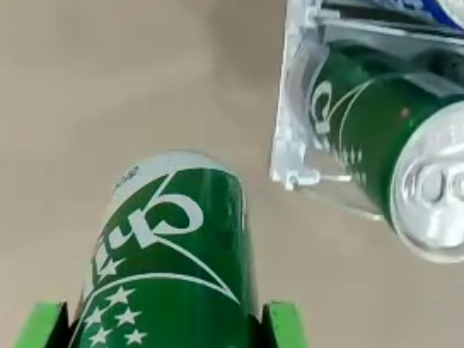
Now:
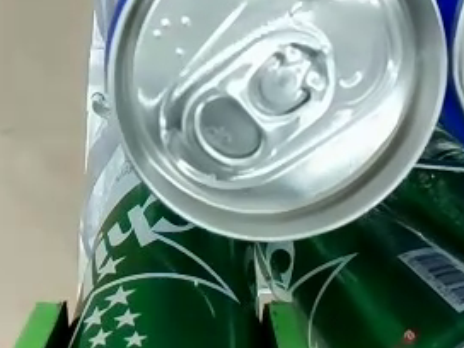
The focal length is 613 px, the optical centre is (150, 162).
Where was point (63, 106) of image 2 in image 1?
[263, 39]
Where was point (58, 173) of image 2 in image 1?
[256, 93]
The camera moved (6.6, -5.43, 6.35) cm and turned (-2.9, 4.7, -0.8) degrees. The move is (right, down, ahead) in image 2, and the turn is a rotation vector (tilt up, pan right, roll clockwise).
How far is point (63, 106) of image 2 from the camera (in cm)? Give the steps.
Match in image 1: (263, 39)
Lens distortion: small
Without the rotation = (263, 39) rotated by (2.9, -4.7, 0.8) degrees = (215, 9)
Disparity in x = 215 - 63 = 152 px
Pixels from centre = 215 - 150 = 65 px
Depth = (focal length · move right - pixels from centre · move ahead) / disparity = (613 · 6.6 - 65 · 6.35) / 152 = (4045.8 - 412.75) / 152 = 3633.05 / 152 = 23.9 cm
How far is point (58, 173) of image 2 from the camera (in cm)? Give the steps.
Match in image 1: (256, 93)
Lens distortion: small
Without the rotation = (256, 93) rotated by (2.9, -4.7, 0.8) degrees = (207, 63)
Disparity in x = 207 - 58 = 149 px
Pixels from centre = 207 - 150 = 57 px
Depth = (focal length · move right - pixels from centre · move ahead) / disparity = (613 · 6.6 - 57 · 6.35) / 149 = (4045.8 - 361.95) / 149 = 3683.85 / 149 = 24.7 cm
